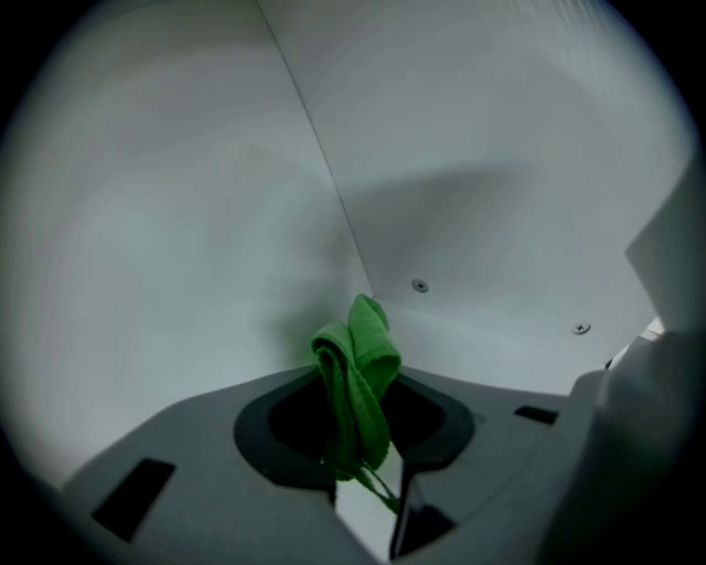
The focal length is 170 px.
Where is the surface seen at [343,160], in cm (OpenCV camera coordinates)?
(-0.6, -8.0, 9.5)

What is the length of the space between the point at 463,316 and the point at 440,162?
11.4 cm

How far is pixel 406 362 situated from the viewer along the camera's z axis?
5.02 inches

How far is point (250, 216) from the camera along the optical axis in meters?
0.083

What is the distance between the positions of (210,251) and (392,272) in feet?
0.425

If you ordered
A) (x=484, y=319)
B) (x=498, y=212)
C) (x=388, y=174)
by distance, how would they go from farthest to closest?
(x=484, y=319) → (x=388, y=174) → (x=498, y=212)

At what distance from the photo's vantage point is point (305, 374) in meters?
0.075

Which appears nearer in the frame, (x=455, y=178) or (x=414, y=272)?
(x=455, y=178)

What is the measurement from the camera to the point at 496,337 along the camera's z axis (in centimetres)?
10.9

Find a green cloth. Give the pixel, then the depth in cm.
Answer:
[370, 345], 7.8 cm

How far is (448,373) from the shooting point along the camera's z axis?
0.110m

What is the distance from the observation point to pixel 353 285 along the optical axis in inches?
6.25

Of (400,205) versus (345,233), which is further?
(345,233)

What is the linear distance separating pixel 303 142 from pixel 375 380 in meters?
0.147

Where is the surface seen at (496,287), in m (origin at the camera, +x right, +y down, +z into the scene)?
(0.093, 0.003, 0.088)

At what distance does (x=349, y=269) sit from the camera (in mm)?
149

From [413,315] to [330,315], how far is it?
0.257 feet

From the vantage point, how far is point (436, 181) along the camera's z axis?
0.074 m
